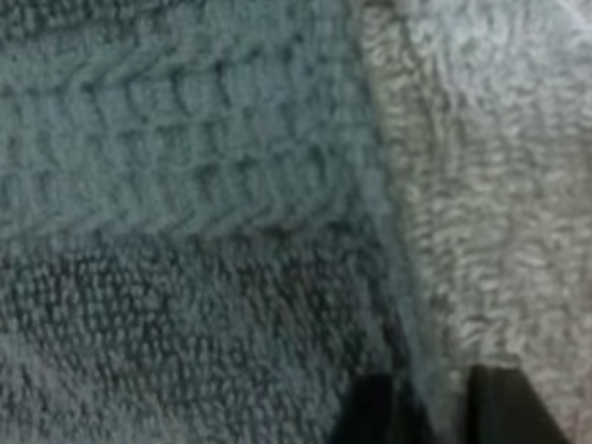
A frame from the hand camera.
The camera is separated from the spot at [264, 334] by 133 millimeters.
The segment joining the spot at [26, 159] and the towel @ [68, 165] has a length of 7 millimeters.
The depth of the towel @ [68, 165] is 140 millimeters.
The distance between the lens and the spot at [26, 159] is 142 millimeters.
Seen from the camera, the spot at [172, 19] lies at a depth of 130 millimeters.
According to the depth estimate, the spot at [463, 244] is 118 millimeters from the camera.
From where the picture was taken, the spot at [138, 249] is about 139 millimeters away.
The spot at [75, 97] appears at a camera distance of 137 millimeters.
